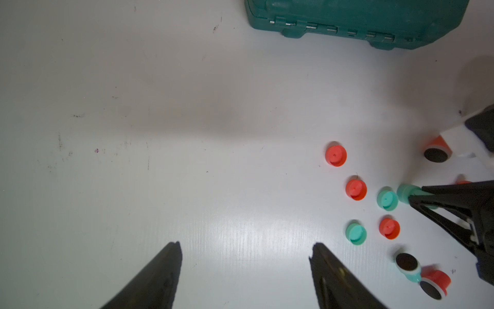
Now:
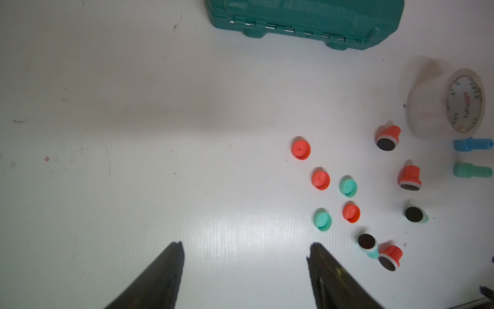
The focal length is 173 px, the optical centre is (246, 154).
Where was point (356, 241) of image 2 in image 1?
[394, 260]
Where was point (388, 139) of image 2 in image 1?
[438, 149]
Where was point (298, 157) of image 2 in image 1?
[332, 163]
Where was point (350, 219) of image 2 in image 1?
[387, 234]
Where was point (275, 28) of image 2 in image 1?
[316, 27]
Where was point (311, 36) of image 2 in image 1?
[354, 35]
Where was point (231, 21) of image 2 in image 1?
[272, 21]
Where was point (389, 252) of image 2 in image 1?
[433, 277]
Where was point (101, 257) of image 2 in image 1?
[136, 246]
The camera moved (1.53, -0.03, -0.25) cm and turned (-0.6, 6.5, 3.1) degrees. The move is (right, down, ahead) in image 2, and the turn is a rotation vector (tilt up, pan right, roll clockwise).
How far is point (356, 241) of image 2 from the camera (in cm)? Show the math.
Match in image 1: (394, 260)
Lens distortion: small, but non-square pixels can throw off triangulation
Estimated depth ≈ 28.0 cm
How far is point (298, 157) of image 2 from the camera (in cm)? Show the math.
Match in image 1: (332, 163)
Lens distortion: small
With the camera's turn undone = (332, 163) rotated by (0.6, -6.5, -3.1) degrees = (309, 157)
Shift in x = 309 − 298 = 11 px
Pixels from centre = 309 − 246 = 63 px
Depth = (focal length × move right − pixels from centre × move ahead) ÷ shift = (173 × 1.53 − 63 × (-0.25)) ÷ 11 = (264.69 − (-15.75)) ÷ 11 = 280.44 ÷ 11 = 25.5 cm
